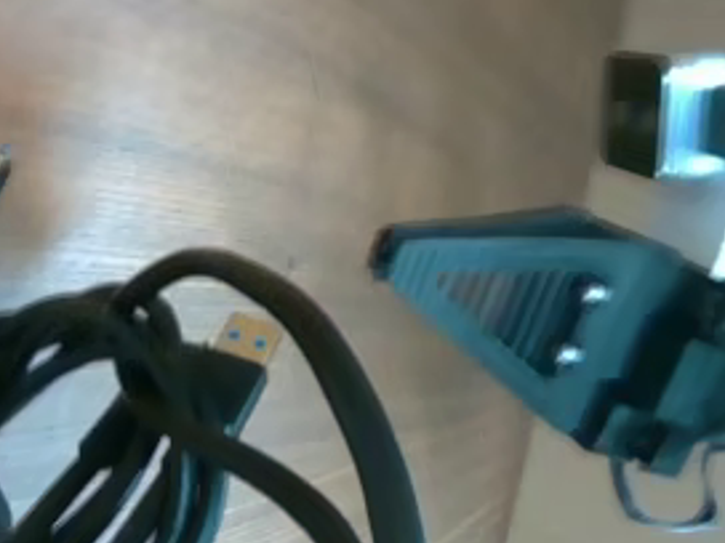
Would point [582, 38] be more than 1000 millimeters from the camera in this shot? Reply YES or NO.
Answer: NO
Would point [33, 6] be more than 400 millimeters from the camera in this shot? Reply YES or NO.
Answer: NO
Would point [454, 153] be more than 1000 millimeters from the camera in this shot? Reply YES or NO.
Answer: NO
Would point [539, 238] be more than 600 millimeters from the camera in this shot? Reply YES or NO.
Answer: NO
